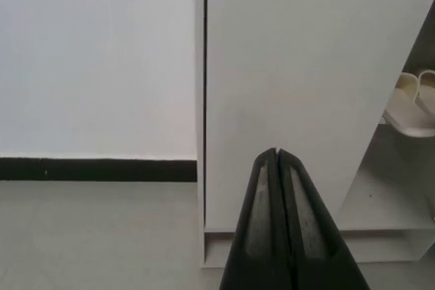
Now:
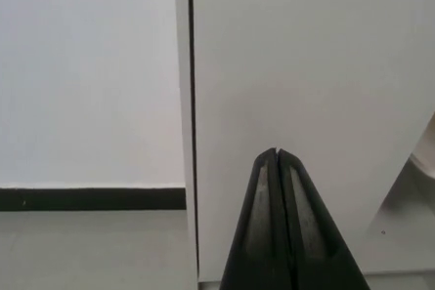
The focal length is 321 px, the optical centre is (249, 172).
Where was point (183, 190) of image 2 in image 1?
[194, 163]
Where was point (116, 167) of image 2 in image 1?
[130, 139]
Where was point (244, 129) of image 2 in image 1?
[247, 79]
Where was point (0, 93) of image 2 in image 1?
[31, 67]
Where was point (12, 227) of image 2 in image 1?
[35, 194]
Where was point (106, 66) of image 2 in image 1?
[125, 44]
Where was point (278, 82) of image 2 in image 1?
[274, 38]
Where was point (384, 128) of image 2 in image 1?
[361, 82]
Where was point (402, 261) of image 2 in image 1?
[386, 219]
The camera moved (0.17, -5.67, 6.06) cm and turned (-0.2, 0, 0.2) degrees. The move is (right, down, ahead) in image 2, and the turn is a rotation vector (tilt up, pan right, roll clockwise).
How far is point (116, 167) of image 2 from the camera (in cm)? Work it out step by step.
In image 1: (130, 139)
Lens distortion: small
With the camera's turn undone = (130, 139) rotated by (0.2, 0, -0.2) degrees = (130, 138)
Disparity in y = 138 - 167 = -29 px
Pixels from centre = 138 - 172 = -34 px
Depth = (focal length · move down - pixels from centre · move ahead) / disparity = (321 · (-5.67) - (-34) · 6.06) / (-29) = (-1820.07 - (-206.04)) / (-29) = -1614.03 / (-29) = 55.7 cm
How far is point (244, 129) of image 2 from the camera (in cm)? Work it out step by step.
In image 1: (247, 79)
Lens distortion: small
With the camera's turn undone = (247, 79) rotated by (0.2, 0, -0.2) degrees = (247, 78)
Disparity in y = 78 - 129 = -51 px
Pixels from centre = 78 - 172 = -94 px
Depth = (focal length · move down - pixels from centre · move ahead) / disparity = (321 · (-5.67) - (-94) · 6.06) / (-51) = (-1820.07 - (-569.64)) / (-51) = -1250.43 / (-51) = 24.5 cm
